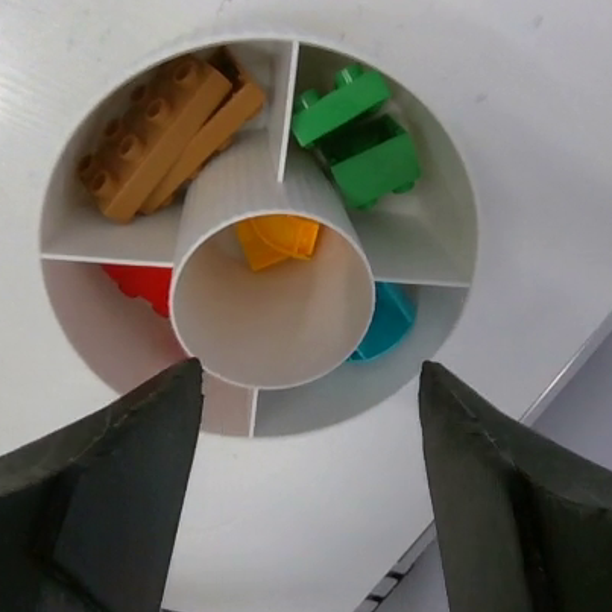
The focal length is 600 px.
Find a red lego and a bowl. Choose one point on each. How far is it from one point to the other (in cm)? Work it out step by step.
Red lego: at (140, 286), depth ≈ 23.4 cm
Bowl: at (301, 406), depth ≈ 24.8 cm
Difference in the image plane ≈ 8.0 cm
Depth difference = 24.8 − 23.4 = 1.4 cm
Straight-line distance = √(difference in the image plane² + depth difference²) = √(8.0² + 1.4²) = 8.1 cm
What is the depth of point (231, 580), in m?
0.419
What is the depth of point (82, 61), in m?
0.247
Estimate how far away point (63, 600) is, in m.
0.074
